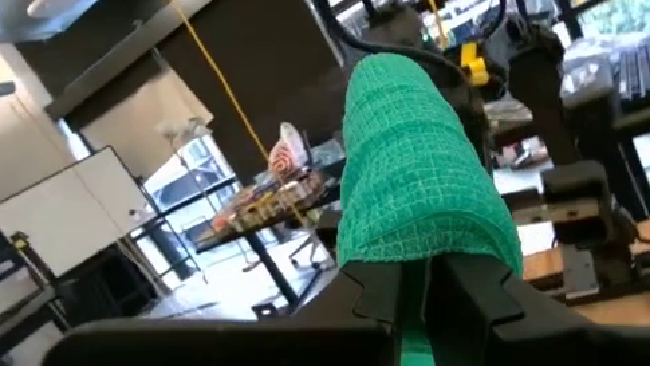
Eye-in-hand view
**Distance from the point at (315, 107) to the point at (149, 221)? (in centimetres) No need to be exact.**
I get 219 cm.

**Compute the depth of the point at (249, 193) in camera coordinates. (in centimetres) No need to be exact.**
I'd say 284 cm.

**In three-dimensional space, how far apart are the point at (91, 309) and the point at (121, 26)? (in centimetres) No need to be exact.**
About 265 cm apart.

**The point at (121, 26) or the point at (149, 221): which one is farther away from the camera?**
The point at (149, 221).

